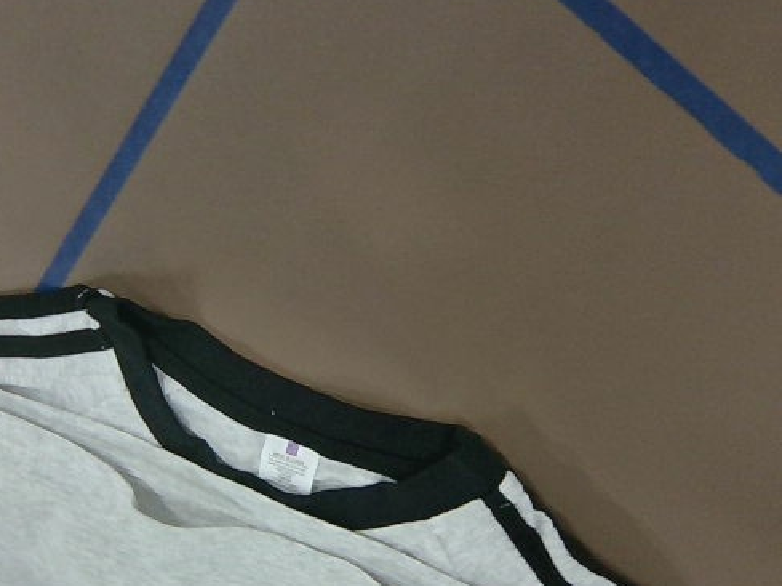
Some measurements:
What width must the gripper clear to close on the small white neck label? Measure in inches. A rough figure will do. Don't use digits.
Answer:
one inch
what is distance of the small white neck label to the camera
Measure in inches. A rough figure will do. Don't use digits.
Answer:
thirteen inches
